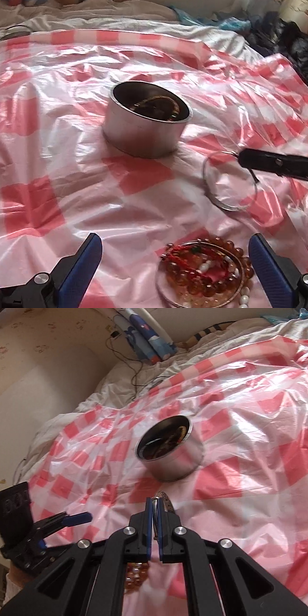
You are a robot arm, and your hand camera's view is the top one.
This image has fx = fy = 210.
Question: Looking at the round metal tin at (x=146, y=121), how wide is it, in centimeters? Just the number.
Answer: 8.8

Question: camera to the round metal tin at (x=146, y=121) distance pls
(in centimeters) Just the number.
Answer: 19.6

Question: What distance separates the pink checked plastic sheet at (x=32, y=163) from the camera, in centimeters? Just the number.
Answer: 16.7

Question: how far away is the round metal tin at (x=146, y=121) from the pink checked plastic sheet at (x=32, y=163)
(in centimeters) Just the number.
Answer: 11.8

